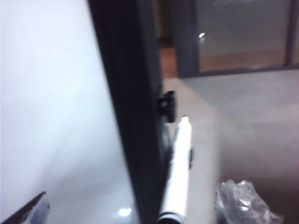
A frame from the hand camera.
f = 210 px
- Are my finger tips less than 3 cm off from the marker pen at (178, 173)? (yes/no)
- No.
